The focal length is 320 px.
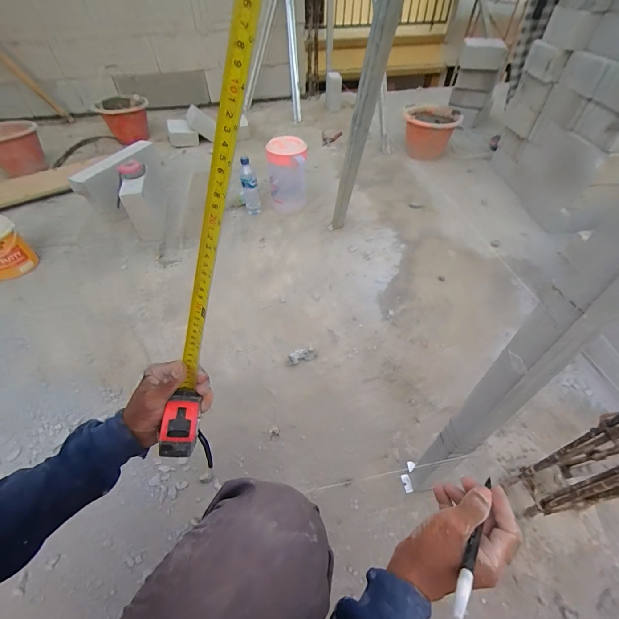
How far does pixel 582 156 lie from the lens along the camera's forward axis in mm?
1257

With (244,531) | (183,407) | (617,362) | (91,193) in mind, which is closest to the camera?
(244,531)

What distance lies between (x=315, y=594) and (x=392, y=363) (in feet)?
2.125

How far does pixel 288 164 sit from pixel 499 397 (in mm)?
1116

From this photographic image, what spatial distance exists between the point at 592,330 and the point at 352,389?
0.600 m

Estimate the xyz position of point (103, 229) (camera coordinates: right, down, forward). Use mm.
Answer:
(-884, -345, 1360)

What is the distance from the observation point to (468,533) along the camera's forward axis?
1.009 ft

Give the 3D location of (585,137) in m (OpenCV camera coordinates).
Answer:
(1.049, -0.653, 1.202)

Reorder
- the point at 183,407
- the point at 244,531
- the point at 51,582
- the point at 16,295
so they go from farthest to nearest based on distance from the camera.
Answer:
the point at 16,295 > the point at 51,582 > the point at 183,407 > the point at 244,531

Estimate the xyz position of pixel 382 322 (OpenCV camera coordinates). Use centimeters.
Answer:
(22.1, 4.0, 95.5)

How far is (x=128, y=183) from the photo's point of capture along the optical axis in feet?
3.870

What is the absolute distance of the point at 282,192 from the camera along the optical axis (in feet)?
4.324

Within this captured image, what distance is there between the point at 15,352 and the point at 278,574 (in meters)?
1.052

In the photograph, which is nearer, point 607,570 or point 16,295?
point 607,570

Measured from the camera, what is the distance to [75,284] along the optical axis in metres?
1.131

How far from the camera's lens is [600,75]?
1.055 metres

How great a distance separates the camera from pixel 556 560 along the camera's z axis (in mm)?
573

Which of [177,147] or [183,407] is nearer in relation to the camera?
[183,407]

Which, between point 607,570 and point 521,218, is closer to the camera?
point 607,570

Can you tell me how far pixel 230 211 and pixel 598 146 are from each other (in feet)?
4.830

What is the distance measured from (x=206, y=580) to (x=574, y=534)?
2.334 feet

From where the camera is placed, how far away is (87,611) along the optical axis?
53.6 centimetres

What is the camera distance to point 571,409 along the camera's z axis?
76.7 centimetres
